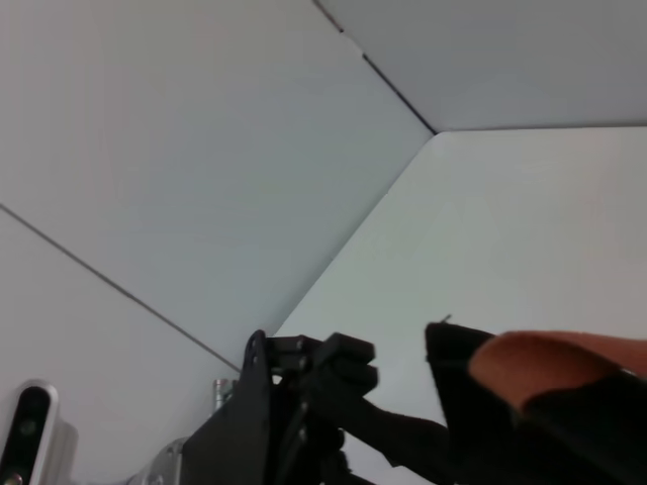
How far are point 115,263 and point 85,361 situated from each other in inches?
4.67

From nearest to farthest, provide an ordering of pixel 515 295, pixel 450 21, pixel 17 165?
pixel 515 295
pixel 450 21
pixel 17 165

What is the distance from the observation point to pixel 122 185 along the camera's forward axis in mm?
693

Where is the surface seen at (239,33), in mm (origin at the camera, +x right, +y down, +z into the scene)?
(-105, -242, 709)

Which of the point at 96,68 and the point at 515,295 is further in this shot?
the point at 96,68

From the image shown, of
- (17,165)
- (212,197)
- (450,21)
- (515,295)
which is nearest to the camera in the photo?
(515,295)

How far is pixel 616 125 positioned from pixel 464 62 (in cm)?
16.1

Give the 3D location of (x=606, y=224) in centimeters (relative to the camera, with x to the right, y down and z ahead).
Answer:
(21.1, -1.5, 47.3)

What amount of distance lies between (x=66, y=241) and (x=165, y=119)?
175 mm

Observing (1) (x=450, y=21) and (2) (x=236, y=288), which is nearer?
(1) (x=450, y=21)

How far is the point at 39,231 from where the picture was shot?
0.671 metres

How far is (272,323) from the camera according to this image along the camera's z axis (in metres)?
0.788

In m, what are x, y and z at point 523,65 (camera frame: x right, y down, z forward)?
(0.176, -0.163, 0.563)

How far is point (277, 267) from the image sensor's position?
30.60 inches

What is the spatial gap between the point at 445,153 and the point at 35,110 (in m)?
0.461

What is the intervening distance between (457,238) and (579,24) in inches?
8.76

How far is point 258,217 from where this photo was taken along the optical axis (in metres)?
0.757

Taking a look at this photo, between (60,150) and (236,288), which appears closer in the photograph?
(60,150)

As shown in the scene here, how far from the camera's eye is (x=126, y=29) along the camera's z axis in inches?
26.25

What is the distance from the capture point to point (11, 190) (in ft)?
2.143

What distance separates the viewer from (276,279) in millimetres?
780

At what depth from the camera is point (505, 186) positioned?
607 mm

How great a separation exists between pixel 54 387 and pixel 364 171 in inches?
17.70
